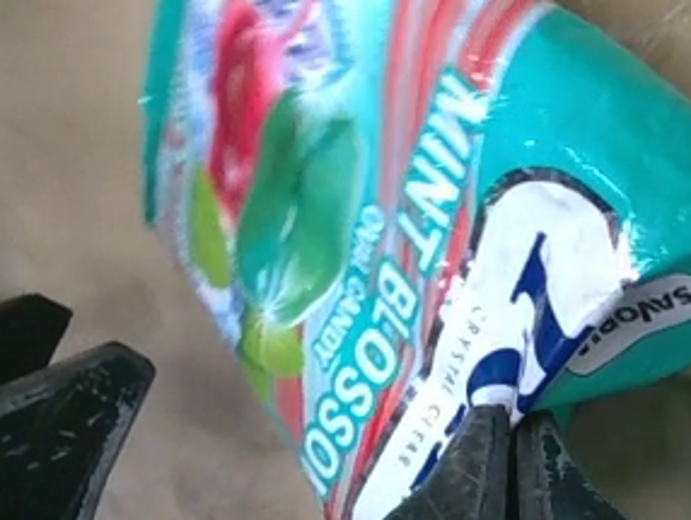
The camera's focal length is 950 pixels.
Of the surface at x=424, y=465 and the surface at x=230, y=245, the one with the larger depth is the surface at x=230, y=245.
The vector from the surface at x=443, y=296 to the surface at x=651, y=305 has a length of 37 mm.
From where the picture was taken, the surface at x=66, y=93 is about 314 mm away.
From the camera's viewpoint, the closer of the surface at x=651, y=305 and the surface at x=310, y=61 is the surface at x=651, y=305.
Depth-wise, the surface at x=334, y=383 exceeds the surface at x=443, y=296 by 27 mm.
